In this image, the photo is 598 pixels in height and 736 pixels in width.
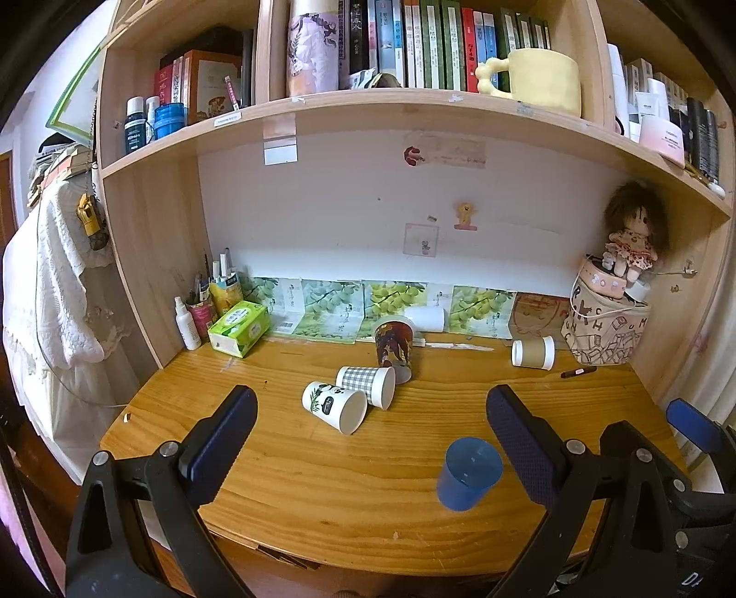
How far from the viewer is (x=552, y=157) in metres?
0.431

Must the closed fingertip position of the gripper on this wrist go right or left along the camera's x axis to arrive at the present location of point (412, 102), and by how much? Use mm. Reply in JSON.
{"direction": "right", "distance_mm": 42}

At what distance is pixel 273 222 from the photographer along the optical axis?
0.614 meters

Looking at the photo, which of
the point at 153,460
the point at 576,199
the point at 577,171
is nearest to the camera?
the point at 153,460

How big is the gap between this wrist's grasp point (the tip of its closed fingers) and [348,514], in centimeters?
28.2

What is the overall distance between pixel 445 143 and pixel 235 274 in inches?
22.00

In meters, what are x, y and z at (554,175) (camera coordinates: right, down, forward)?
(0.391, -0.275, 0.450)

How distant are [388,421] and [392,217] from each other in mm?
397

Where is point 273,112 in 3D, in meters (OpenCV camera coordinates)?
(-0.101, -0.207, 0.236)

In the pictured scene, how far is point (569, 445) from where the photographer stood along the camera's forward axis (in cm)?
6.4

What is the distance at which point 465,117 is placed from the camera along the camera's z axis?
27.6 cm

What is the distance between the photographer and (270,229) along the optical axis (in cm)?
62.4

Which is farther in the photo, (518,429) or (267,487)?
(267,487)

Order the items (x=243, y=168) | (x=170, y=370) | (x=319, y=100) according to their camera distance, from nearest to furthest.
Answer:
(x=319, y=100)
(x=170, y=370)
(x=243, y=168)

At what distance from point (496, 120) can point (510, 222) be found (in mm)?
308

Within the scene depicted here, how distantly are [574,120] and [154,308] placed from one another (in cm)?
76.8

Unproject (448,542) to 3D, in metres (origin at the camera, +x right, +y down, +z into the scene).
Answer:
(0.098, 0.289, 0.247)

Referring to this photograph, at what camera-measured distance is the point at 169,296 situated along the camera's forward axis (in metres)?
0.529

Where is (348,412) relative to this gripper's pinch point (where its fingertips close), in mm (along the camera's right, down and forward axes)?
(-28, 118, 259)

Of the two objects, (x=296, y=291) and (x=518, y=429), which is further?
(x=296, y=291)

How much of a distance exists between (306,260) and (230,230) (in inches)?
8.73

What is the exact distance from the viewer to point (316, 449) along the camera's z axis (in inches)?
15.00

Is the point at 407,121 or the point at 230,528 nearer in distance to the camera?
the point at 230,528

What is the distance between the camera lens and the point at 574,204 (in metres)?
0.466

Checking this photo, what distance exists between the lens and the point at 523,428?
0.077m

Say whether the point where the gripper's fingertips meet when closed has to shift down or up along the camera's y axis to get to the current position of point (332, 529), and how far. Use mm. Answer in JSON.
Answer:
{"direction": "down", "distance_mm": 242}

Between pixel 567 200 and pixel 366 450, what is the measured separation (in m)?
0.626
